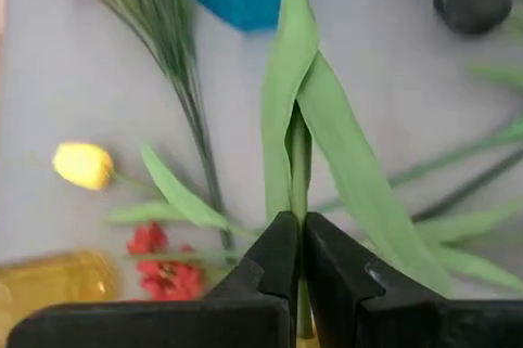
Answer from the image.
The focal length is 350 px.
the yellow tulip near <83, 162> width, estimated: 0.035 m
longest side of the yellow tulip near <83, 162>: 0.050 m
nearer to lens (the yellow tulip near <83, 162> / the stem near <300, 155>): the stem
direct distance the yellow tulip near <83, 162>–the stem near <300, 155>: 0.245 m
